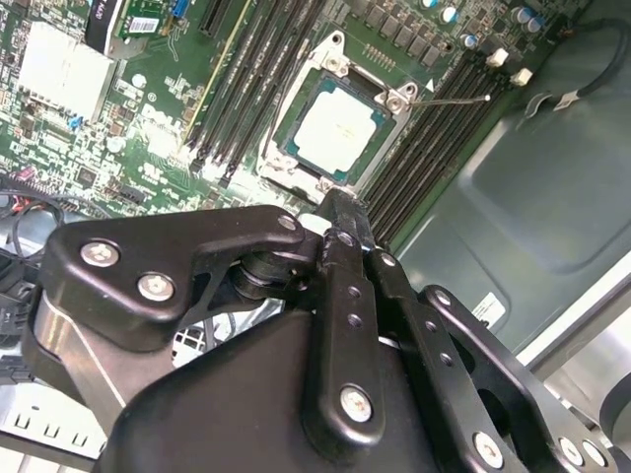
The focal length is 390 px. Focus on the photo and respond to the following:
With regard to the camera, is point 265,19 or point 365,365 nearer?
point 365,365

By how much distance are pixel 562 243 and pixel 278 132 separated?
175 mm

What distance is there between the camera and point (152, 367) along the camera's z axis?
2.60 inches

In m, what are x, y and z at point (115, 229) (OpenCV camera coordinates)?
(-0.039, -0.001, 0.077)

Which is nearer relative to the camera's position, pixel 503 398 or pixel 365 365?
pixel 365 365

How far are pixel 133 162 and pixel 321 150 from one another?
12.9 centimetres

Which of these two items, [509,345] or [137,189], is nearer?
[509,345]

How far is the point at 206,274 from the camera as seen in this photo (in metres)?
0.096

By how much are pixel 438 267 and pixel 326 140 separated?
4.32 inches

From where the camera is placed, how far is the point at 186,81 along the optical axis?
0.244 metres

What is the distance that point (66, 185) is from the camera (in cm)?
27.2

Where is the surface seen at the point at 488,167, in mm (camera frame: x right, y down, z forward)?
(116, -45, 258)

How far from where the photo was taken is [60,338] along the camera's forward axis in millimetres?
69

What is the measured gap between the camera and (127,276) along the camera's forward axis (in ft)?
0.223

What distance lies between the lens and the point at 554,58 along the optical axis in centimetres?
24.1

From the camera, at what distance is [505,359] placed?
0.103 m

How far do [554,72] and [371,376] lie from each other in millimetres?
250

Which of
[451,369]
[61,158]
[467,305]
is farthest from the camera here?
[61,158]

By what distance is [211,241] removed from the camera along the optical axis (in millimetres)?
89

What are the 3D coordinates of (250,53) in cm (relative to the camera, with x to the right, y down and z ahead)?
(-3.8, -11.0, 23.5)

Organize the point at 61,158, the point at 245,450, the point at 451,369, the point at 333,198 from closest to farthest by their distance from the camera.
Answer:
the point at 245,450 < the point at 451,369 < the point at 333,198 < the point at 61,158

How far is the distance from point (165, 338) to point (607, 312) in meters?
0.156

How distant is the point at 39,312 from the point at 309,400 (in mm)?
51
